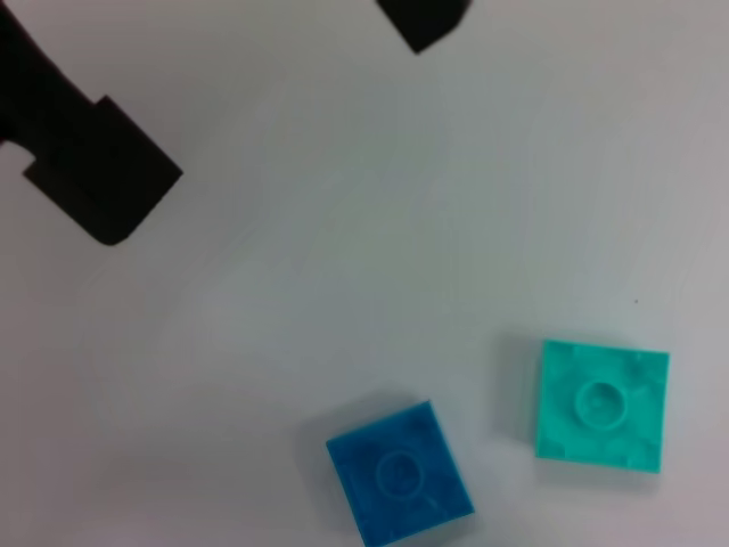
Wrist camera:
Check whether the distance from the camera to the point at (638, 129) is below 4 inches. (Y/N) N
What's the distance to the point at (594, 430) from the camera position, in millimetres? 186 millimetres
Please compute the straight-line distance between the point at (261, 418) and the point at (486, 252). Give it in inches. 3.3 inches
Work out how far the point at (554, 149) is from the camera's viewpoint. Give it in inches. 7.9 inches
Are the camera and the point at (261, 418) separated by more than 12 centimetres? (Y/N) Y
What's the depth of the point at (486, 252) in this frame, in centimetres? 20.2 centimetres
